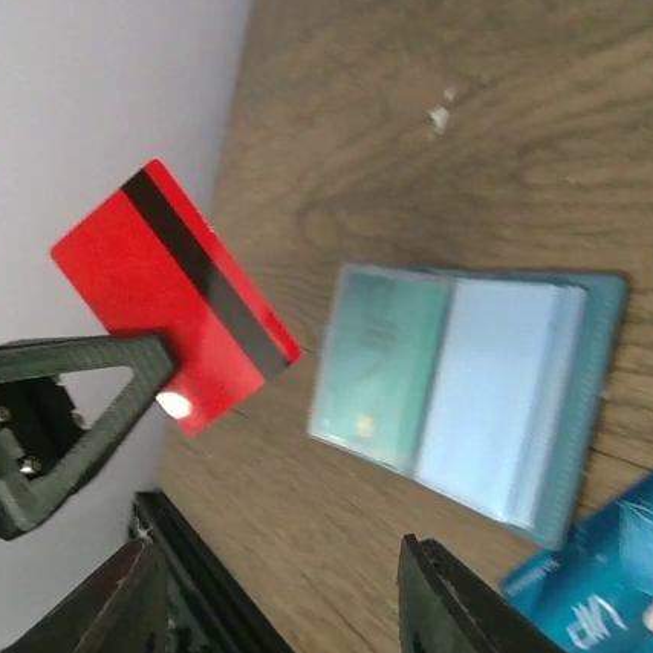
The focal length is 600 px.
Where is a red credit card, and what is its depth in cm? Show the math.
Position in the image: (144, 259)
Opposite edges: (102, 203), (247, 397)
Size in the image = √((247 - 102)² + (397 - 203)²) = 242 px
True size ≈ 8.5 cm
Distance = focal length × true size / size in the image = 600 × 8.5 / 242 = 21.1 cm
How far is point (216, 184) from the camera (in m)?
0.632
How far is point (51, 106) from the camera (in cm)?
61.6
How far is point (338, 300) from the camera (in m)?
0.317
